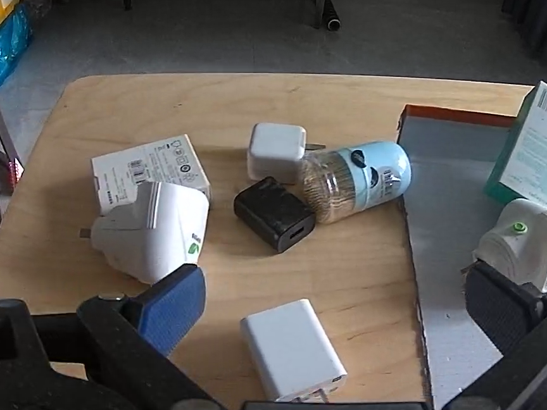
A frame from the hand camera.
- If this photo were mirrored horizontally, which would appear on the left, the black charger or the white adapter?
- the black charger
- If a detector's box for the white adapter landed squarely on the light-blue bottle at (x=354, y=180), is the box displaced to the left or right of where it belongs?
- right
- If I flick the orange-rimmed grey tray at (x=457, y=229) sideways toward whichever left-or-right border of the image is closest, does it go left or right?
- right
